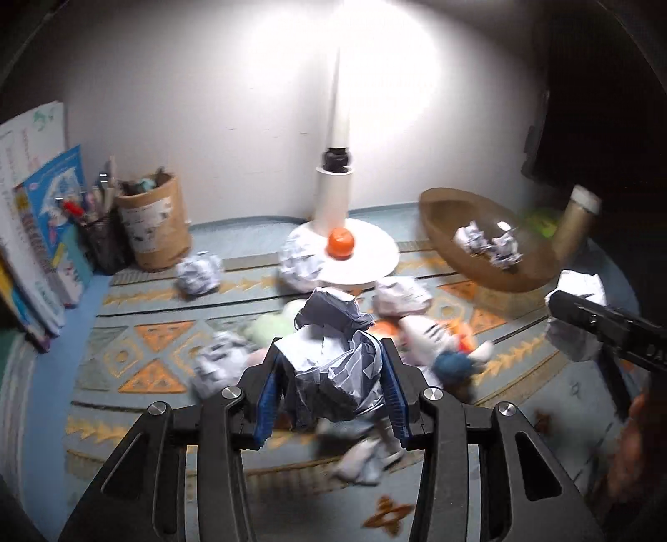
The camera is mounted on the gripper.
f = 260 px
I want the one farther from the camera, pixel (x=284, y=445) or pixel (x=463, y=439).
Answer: pixel (x=284, y=445)
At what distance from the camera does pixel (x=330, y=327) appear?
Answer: 10.5 cm
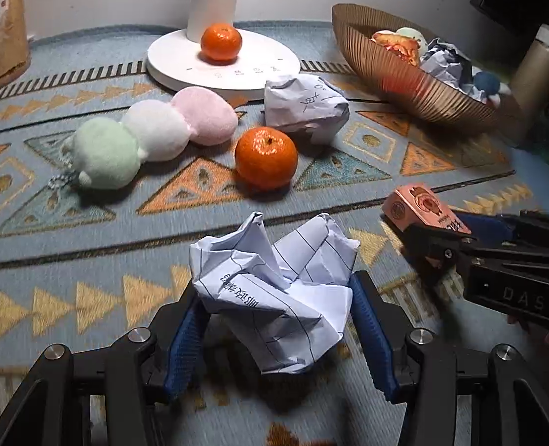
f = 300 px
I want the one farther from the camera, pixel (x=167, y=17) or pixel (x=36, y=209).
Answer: pixel (x=167, y=17)
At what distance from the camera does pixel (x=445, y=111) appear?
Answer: 23.6 cm
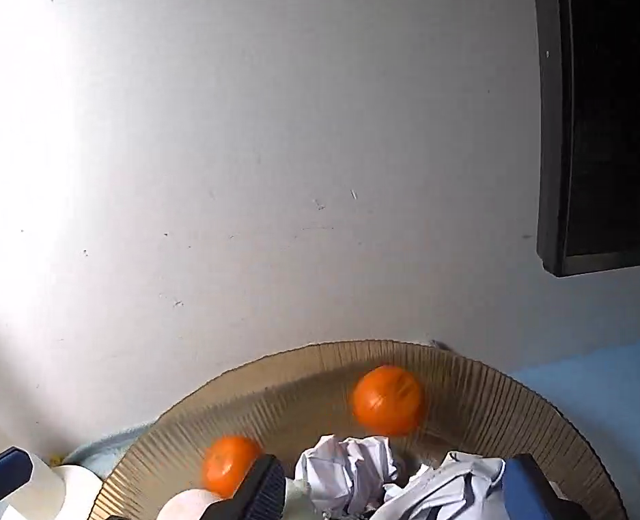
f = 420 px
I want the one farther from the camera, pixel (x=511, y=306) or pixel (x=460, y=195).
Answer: pixel (x=511, y=306)
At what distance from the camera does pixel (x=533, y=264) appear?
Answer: 24.6 cm
